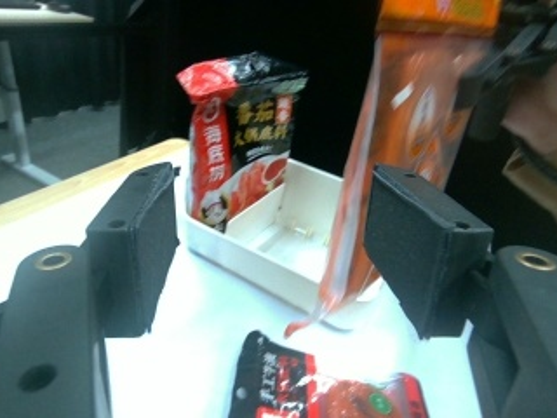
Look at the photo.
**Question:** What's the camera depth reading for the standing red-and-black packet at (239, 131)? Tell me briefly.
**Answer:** 40.5 cm from the camera.

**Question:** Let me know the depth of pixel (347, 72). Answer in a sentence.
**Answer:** That's 120.4 cm.

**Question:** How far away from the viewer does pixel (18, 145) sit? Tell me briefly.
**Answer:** Approximately 162.8 cm.

